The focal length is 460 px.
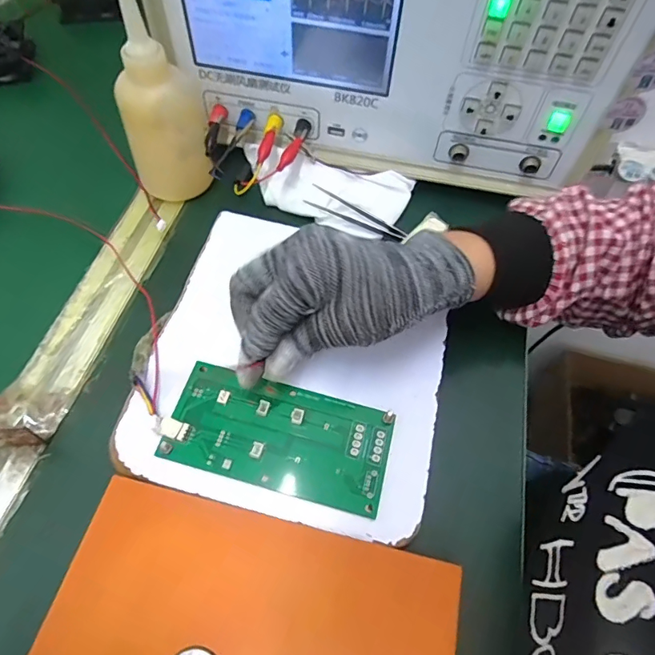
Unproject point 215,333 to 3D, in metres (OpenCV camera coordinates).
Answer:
(-0.077, 0.004, 0.319)

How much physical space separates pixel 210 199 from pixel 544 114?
27.5 cm

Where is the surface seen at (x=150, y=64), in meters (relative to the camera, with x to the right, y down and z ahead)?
(-0.123, -0.184, 0.322)

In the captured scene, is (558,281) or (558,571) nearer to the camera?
(558,571)

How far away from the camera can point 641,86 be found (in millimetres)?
307

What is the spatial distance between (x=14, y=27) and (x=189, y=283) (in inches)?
16.17

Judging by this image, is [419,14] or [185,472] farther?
[419,14]

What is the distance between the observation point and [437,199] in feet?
1.36

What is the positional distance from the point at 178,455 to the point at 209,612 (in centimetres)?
8.5

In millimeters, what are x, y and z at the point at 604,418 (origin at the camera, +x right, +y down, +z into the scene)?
(547, 179, 908)

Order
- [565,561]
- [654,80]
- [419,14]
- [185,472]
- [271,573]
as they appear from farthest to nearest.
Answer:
1. [419,14]
2. [654,80]
3. [185,472]
4. [271,573]
5. [565,561]

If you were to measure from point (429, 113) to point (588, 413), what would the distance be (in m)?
0.75

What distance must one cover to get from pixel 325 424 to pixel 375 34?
10.75 inches

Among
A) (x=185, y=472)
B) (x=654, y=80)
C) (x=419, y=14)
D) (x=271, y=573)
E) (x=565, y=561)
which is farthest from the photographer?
(x=419, y=14)

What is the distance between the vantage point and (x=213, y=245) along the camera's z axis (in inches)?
14.00

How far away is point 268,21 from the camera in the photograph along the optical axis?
33.5cm

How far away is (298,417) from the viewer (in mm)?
287

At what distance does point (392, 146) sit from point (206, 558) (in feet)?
1.39

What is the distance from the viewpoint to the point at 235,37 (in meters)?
0.35

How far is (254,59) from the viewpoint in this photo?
1.180 ft

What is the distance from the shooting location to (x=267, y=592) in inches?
9.51

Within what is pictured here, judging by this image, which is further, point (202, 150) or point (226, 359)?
point (202, 150)

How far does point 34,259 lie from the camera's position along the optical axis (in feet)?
1.67
